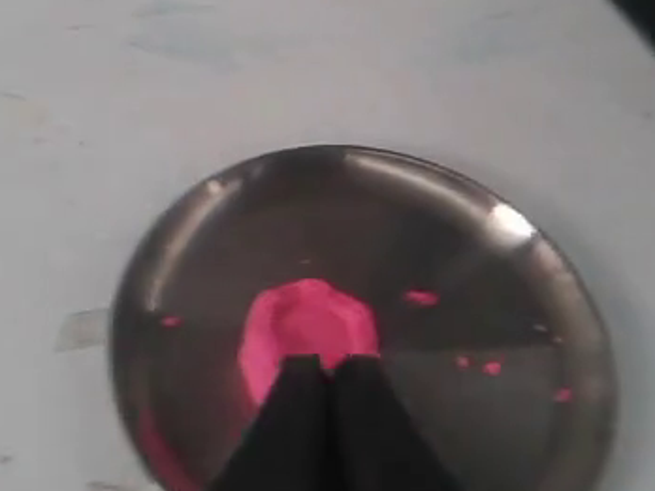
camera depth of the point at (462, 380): 47 centimetres
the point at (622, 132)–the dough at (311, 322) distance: 29 centimetres
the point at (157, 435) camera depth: 43 centimetres
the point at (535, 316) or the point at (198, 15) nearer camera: the point at (535, 316)
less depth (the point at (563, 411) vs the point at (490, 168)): the point at (563, 411)
